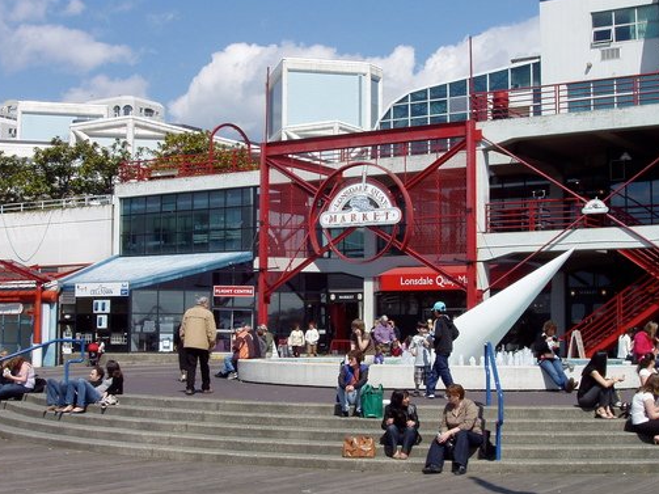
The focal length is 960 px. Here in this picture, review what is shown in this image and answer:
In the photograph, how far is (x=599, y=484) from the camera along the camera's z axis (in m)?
11.6

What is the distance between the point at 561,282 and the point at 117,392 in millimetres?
22252

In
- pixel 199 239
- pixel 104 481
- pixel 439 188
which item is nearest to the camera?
pixel 104 481

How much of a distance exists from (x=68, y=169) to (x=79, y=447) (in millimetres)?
40081

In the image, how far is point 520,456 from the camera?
42.3 feet

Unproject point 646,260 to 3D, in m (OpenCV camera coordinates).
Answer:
(9.79, 0.41, 29.80)

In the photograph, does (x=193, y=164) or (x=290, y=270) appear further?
(x=193, y=164)

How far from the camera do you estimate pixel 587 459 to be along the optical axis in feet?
42.2

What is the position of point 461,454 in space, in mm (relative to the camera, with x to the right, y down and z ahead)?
(1684, 2635, 12223)

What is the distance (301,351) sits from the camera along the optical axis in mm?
36121

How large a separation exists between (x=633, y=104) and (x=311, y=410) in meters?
20.9

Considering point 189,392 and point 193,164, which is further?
point 193,164

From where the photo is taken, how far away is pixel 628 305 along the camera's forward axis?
96.2ft

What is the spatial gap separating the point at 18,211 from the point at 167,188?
1226 cm

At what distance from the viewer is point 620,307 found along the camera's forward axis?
2872cm

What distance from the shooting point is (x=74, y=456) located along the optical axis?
553 inches

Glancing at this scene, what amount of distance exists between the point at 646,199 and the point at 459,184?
21.6 feet

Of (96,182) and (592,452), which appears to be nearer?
(592,452)

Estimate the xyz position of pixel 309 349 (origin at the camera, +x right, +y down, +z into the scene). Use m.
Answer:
(-0.67, 3.46, 32.47)

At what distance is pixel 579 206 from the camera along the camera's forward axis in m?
32.0

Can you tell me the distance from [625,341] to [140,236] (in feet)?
77.1

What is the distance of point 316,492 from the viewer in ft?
36.6

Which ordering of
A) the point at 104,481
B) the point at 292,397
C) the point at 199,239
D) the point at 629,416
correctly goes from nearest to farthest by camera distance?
1. the point at 104,481
2. the point at 629,416
3. the point at 292,397
4. the point at 199,239
